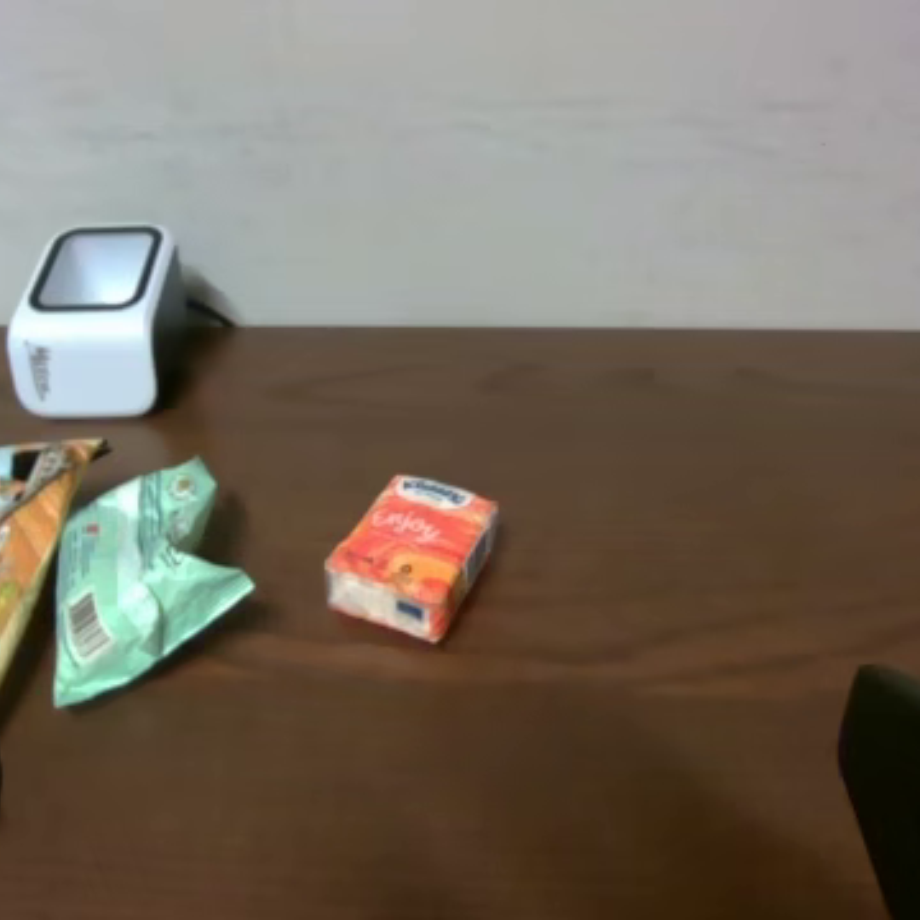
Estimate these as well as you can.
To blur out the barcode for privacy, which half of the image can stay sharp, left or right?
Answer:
Right
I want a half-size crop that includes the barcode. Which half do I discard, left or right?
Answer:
Right
